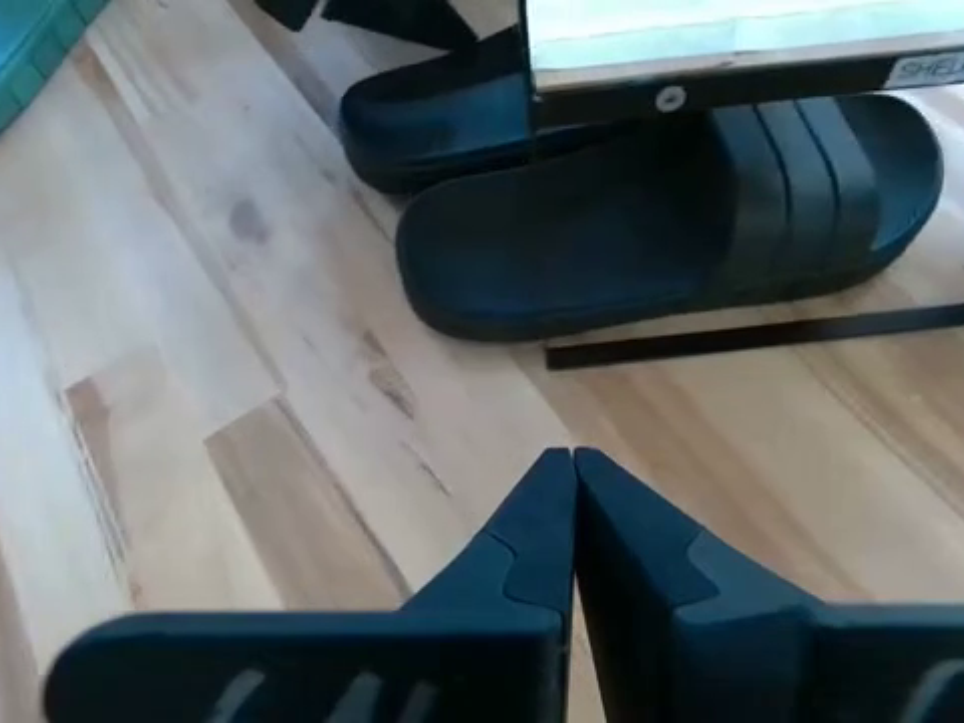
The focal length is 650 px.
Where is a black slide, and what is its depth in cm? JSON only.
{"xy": [752, 203], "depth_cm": 25.5}
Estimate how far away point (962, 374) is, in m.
0.279
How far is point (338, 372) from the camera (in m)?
0.297
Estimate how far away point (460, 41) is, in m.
0.352
